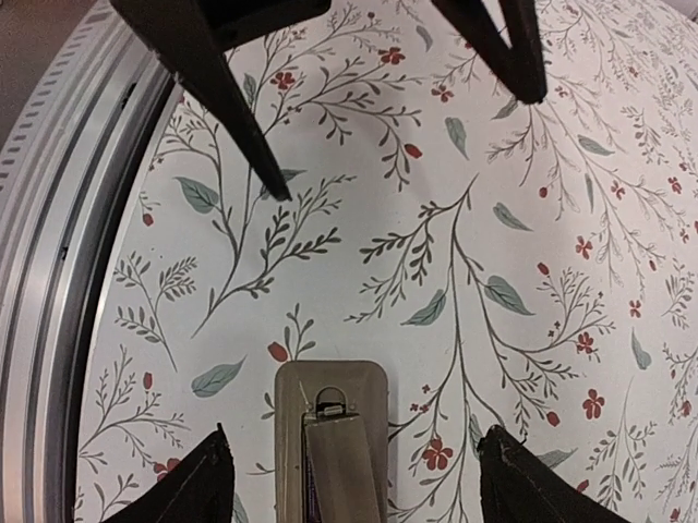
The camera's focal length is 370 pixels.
### From the camera's point of view, is the surface at <372, 241> more than 10 cm away? Yes or no?
yes

### Depth of the surface at <558, 141> from the viewer, in centimeters?
about 22 cm

### How far are the surface at <372, 241> and the surface at <458, 406> from each other, in centimeters?
about 9 cm

### depth from camera for the surface at <214, 368>
Report lengths in centimeters.
about 17 cm

